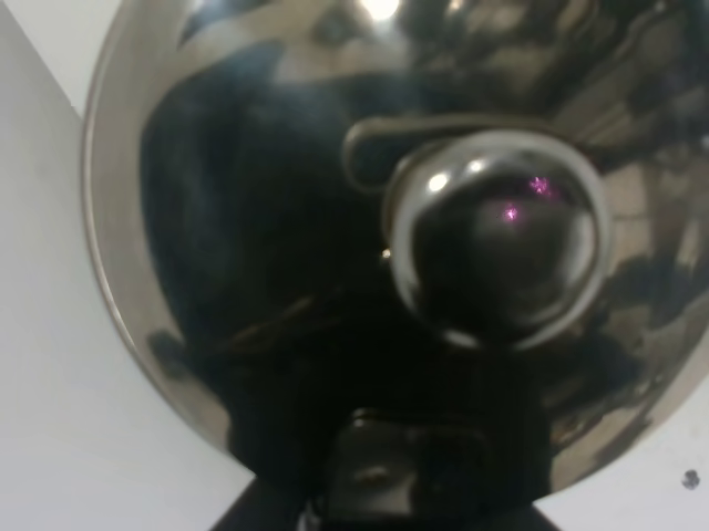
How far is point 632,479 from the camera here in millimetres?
278

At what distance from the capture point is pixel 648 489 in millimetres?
274

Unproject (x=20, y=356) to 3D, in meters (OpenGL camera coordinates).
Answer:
(-0.179, -0.046, -0.356)

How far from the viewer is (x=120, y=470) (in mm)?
358

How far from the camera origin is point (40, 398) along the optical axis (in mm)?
355

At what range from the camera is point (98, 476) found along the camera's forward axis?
35.5cm

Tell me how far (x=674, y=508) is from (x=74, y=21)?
33.3 centimetres

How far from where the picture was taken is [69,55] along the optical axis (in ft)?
1.073

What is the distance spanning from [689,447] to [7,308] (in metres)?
0.328

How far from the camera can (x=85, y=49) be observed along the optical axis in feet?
1.042

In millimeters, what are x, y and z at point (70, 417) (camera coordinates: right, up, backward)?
(-153, -78, -357)

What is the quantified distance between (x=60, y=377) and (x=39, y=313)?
3.6 centimetres

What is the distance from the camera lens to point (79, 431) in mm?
357

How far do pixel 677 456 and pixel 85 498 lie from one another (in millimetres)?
283

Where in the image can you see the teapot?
(278,221)
